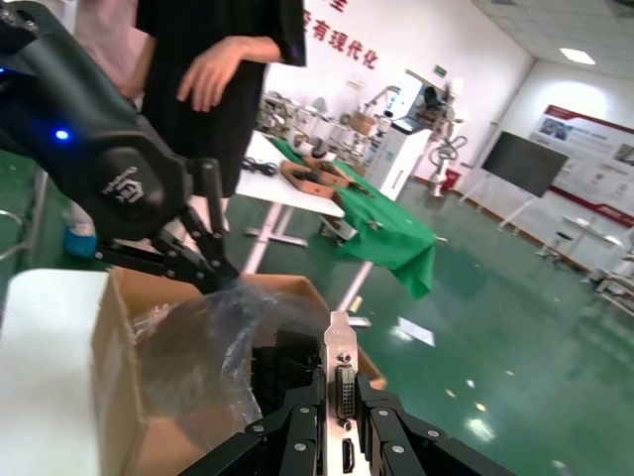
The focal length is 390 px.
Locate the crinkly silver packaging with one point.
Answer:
(197, 341)

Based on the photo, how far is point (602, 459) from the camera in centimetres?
218.3

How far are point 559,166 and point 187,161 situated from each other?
6952 mm

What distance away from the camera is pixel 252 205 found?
3.345 m

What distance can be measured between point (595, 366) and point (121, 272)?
4.086 m

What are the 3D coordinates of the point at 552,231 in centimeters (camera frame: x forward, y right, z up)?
(619.6, 375.0, 14.5)

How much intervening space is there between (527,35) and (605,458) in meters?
6.715

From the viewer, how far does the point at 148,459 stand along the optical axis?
362mm

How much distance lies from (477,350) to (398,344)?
75.4 centimetres

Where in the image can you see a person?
(214, 70)

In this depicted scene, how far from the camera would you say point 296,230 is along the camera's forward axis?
3.317m

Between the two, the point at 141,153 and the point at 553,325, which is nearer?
the point at 141,153

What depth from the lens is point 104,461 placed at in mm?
429

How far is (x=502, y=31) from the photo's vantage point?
22.737 ft

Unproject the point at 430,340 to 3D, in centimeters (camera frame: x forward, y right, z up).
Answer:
(257.5, 73.9, -66.5)

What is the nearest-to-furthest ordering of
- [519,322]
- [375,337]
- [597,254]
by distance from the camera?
[375,337] < [519,322] < [597,254]

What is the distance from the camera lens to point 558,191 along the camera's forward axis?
6254mm

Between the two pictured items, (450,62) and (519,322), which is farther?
(450,62)

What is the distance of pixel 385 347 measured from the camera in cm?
227.7
